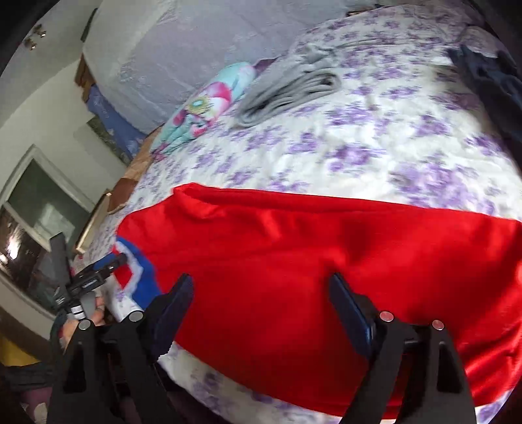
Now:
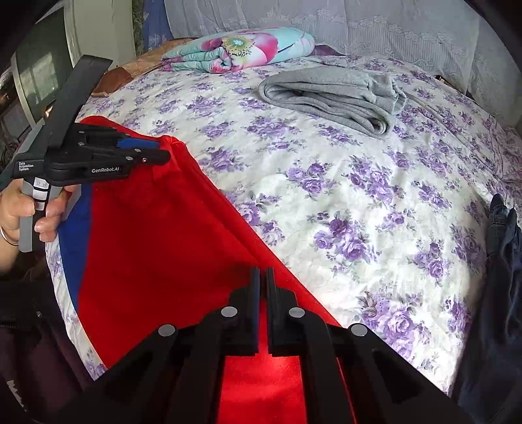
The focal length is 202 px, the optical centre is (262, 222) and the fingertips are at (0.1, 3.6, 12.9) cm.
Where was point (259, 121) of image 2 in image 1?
[252, 140]
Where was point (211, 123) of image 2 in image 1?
[219, 164]
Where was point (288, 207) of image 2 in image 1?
[301, 167]
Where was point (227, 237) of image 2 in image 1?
[267, 213]
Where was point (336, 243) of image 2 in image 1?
[347, 161]
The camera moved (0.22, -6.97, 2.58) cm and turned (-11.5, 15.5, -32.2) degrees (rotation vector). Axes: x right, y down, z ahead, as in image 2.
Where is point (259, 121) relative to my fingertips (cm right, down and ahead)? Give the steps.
In image 1: (252, 140)
Lens distortion: too large to triangulate
Depth by eye: about 27.5 cm
Right of the camera: about -0.4 cm
Down from the camera: about -15.2 cm
Offset = (right, down, depth) - fingertips = (-0.4, -15.2, 27.5) - (0.1, 3.6, 12.9) = (-0.5, -18.8, 14.6) cm
Is that point where the fingertips would close? no
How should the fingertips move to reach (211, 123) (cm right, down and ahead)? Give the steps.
In image 1: (219, 164)
Lens distortion: too large to triangulate
Depth by eye: about 27.8 cm
Right of the camera: about -7.9 cm
Down from the camera: about -15.3 cm
Offset = (right, down, depth) - fingertips = (-7.9, -15.3, 27.8) - (0.1, 3.6, 12.9) = (-8.0, -18.9, 14.9) cm
Is that point where the fingertips would close? no
